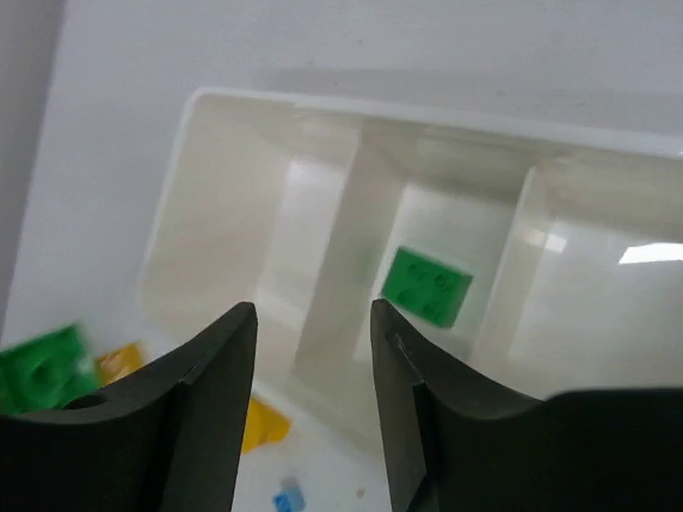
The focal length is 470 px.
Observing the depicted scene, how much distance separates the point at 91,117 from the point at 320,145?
34.8 centimetres

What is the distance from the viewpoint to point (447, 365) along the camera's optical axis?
92mm

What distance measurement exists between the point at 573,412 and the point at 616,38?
0.872ft

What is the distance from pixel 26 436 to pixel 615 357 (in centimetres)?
24.0

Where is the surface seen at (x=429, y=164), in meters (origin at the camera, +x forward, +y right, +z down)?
(0.248, 0.046, -0.048)

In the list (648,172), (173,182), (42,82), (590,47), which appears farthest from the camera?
(42,82)

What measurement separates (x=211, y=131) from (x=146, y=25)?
27.2cm

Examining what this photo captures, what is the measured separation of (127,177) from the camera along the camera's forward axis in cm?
46.1

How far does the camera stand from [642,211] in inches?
8.06

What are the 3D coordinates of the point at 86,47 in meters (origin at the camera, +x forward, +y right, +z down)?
(0.533, -0.297, -0.243)

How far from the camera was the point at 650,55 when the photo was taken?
0.747ft

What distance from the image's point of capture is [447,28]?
287mm

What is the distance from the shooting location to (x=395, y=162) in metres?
0.266

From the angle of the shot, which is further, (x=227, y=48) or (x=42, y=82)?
(x=42, y=82)

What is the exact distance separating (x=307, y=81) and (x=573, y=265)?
0.727ft

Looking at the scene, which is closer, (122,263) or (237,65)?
(237,65)

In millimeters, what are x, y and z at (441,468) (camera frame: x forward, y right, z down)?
(54, 11, 24)

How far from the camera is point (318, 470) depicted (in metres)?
0.308

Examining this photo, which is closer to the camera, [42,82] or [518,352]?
[518,352]

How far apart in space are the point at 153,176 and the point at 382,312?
0.372m

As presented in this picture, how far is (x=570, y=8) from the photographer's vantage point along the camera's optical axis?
0.818 ft

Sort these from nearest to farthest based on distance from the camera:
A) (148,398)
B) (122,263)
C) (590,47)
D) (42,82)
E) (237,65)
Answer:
(148,398) < (590,47) < (237,65) < (122,263) < (42,82)

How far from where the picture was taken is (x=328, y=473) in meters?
0.304
